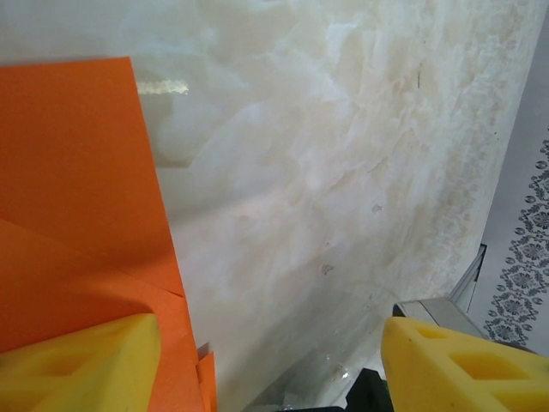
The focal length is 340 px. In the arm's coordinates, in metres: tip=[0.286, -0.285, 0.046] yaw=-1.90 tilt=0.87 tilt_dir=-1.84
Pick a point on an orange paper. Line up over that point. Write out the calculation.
Orange paper: at (88, 257)
Spot straight below the gripper: (201, 288)
Error right in the image ≈ -0.032 m
Error up in the image ≈ 0.027 m
Image right, in the arm's axes = (cos(yaw), sin(yaw)) = (cos(-1.90), sin(-1.90)) = (-0.323, -0.946)
Image up, in the arm's axes = (-sin(yaw), cos(yaw)) = (0.946, -0.323)
Move = error right × image right + error up × image up = -0.032 × (-0.323, -0.946) + 0.027 × (0.946, -0.323) = (0.036, 0.022) m
Target = tip + move = (0.286, -0.285) + (0.036, 0.022) = (0.322, -0.263) m
Length of the move = √(0.036² + 0.022²) = 0.042 m
Already lined up (within 0.02 m)? 0.042 ≥ 0.02, so no
